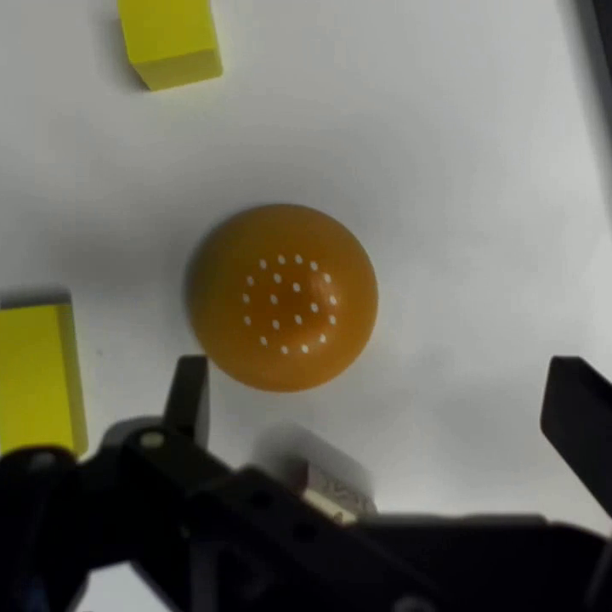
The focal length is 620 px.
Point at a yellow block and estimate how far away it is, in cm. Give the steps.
Position in the image: (171, 41)
Opposite edges: (126, 47), (214, 30)
Size in the image = sqrt((214 - 126)^2 + (47 - 30)^2) = 90 px
True size ≈ 3.0 cm
Distance = focal length * true size / size in the image = 620 * 3.0 / 90 = 20.7 cm
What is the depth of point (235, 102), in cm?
23.4
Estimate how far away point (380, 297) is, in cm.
23.1
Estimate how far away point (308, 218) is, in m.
0.215
